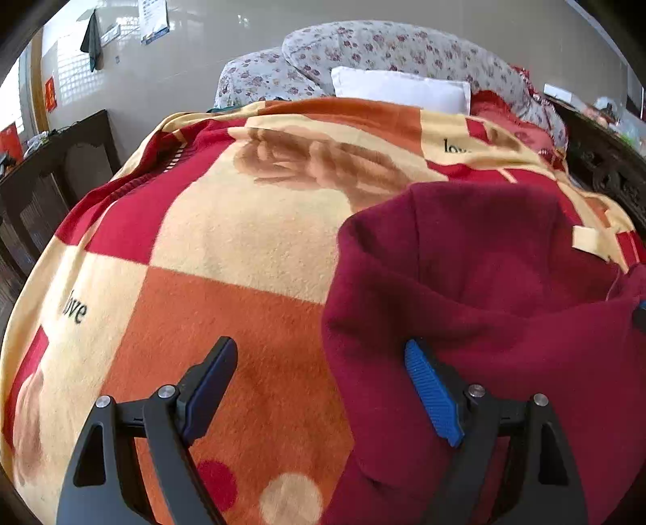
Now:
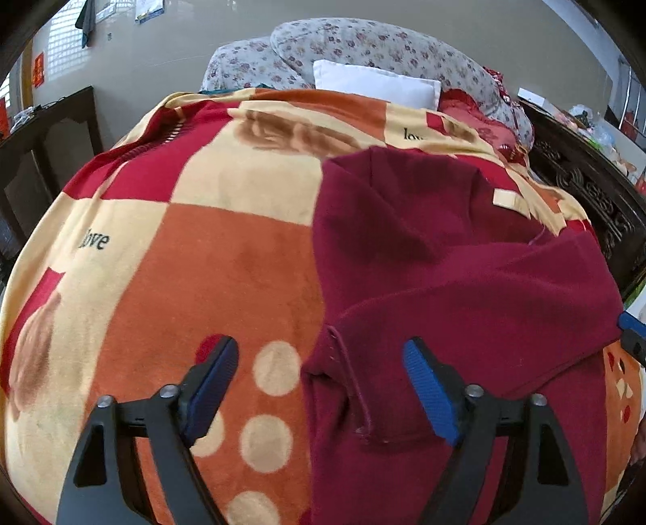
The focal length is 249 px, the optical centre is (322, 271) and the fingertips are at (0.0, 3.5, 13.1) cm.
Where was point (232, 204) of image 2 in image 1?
[223, 273]
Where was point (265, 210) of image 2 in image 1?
[268, 281]
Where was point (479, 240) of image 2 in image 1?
[558, 303]
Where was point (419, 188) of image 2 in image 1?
[494, 238]
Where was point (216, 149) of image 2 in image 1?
[207, 185]
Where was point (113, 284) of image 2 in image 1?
[89, 374]
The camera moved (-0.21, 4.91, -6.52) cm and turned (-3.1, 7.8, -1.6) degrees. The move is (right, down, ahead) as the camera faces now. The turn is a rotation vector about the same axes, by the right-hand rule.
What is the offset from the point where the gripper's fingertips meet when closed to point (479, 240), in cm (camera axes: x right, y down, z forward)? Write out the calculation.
Same point in image 1: (558, 303)
Lens distortion: too large to triangulate
Estimated depth ≈ 20.1 cm
Right of the camera ≈ 14.9 cm
Down from the camera ≈ -3.0 cm
From the fingertips = (right, down, depth) − fingertips = (14.9, -3.0, 20.1) − (0.0, 3.5, 13.1) = (14.9, -6.5, 7.0) cm
Is that point where the fingertips would close? no
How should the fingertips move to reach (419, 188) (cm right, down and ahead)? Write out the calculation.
Same point in image 1: (494, 238)
Lens distortion: too large to triangulate
Estimated depth ≈ 20.0 cm
Right of the camera ≈ 8.7 cm
Down from the camera ≈ -7.4 cm
From the fingertips = (right, down, depth) − fingertips = (8.7, -7.4, 20.0) − (0.0, 3.5, 13.1) = (8.7, -10.9, 6.9) cm
Is that point where the fingertips would close? no
